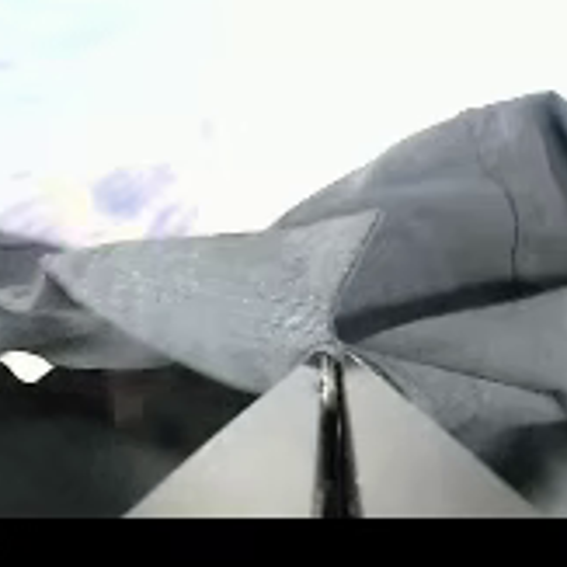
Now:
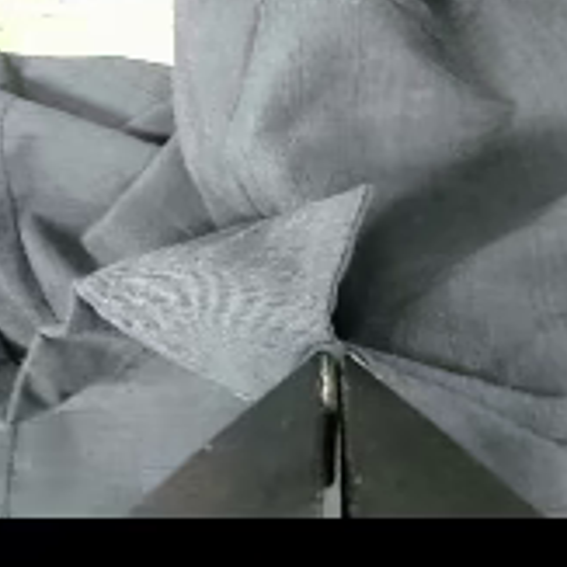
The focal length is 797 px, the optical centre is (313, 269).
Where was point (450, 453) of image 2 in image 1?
on the gripper
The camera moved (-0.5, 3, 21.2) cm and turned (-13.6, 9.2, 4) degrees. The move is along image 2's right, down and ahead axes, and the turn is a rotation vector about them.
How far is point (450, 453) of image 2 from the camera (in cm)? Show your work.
Match in image 1: it moves with the camera, so can't triangulate
Depth ≈ 14.1 cm
